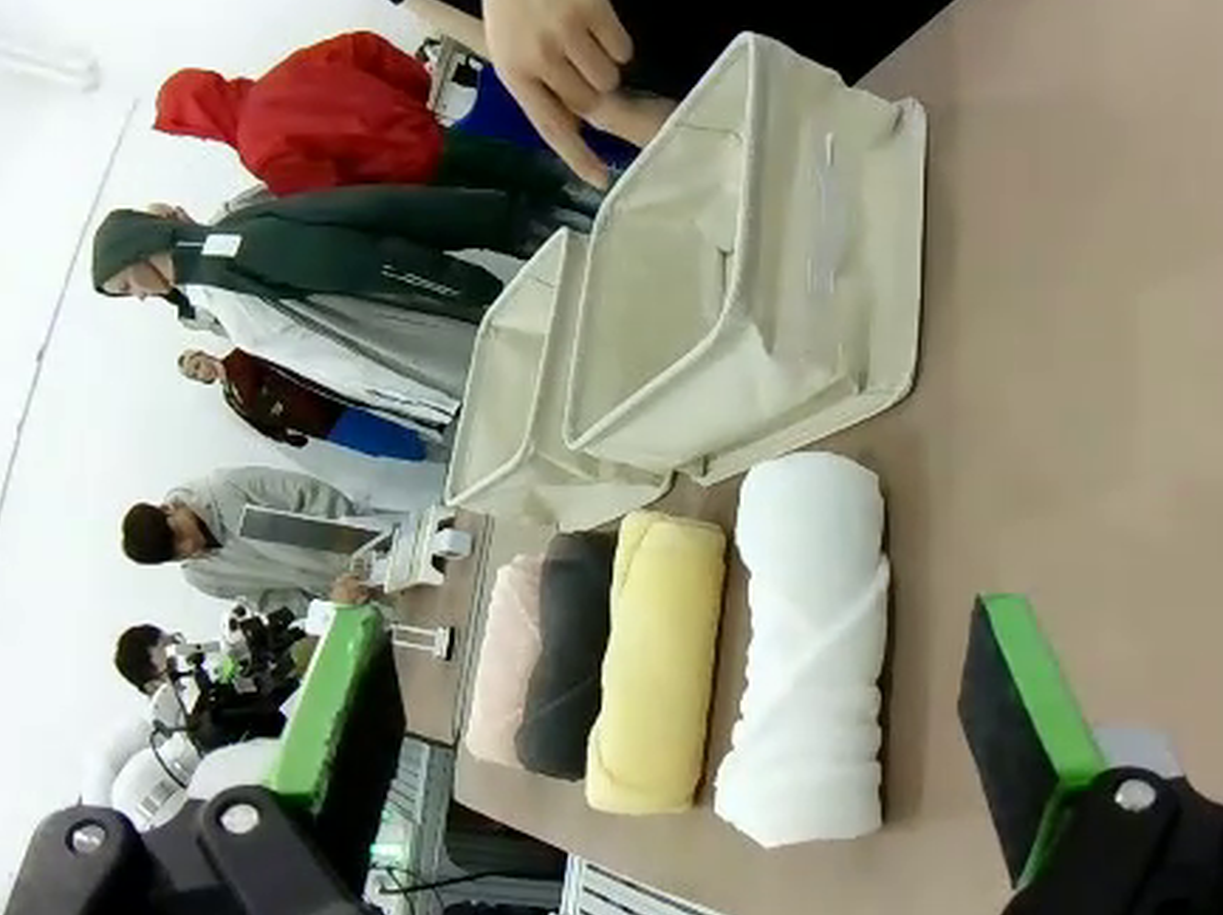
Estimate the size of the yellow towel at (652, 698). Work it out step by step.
Actual size ≈ 20.4 cm
Opposite edges: (638, 812), (675, 521)
Size in the image = √((675 - 638)² + (812 - 521)²) = 293 px
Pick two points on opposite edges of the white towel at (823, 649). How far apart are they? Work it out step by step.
Actual size ≈ 6.9 cm
Opposite edges: (749, 647), (881, 652)
Size in the image = √((881 - 749)² + (652 - 647)²) = 132 px
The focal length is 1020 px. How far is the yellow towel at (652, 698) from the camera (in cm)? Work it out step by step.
Depth = focal length × actual size / size in the image = 1020 × 20.4 / 293 = 71.0 cm
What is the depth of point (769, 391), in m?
0.594
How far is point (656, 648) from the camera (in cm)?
68.1
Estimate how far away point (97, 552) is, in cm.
455.1
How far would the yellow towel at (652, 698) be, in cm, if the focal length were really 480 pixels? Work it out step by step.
Depth = focal length × actual size / size in the image = 480 × 20.4 / 293 = 33.4 cm
